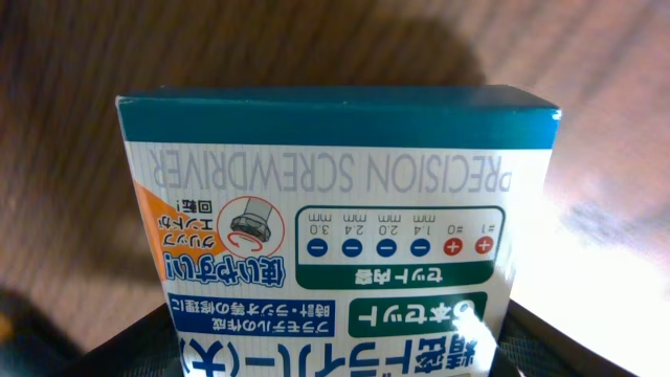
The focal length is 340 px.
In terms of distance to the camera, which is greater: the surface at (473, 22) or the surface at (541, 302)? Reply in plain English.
The more distant is the surface at (541, 302).
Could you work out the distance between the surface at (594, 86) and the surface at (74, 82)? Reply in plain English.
12cm or so.
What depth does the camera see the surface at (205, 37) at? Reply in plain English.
7cm, roughly.
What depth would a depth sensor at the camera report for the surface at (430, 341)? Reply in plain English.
Looks like 7cm.
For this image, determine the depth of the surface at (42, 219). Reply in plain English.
9cm, roughly.
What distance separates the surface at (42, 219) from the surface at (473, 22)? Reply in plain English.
Best guess: 12cm.
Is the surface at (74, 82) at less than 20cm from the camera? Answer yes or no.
yes
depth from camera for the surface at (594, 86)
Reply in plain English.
I'd estimate 8cm.
